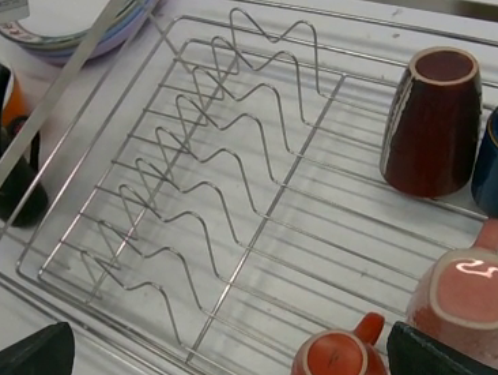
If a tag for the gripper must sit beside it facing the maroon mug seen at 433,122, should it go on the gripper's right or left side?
right
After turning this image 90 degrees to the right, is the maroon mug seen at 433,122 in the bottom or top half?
bottom
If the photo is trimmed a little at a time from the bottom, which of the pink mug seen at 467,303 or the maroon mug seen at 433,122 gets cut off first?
the pink mug
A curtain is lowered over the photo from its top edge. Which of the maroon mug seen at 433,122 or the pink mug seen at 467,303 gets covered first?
the maroon mug
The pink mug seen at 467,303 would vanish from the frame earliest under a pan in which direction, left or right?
left
